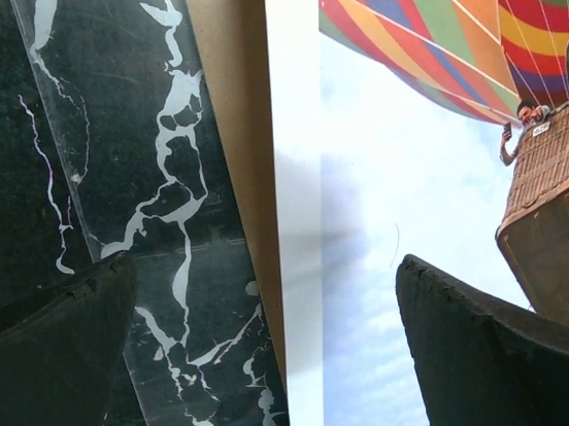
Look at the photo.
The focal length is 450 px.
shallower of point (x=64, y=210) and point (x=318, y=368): point (x=64, y=210)
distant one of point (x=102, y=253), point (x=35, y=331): point (x=102, y=253)
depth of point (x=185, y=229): 0.178 m
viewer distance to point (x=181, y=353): 0.201 m
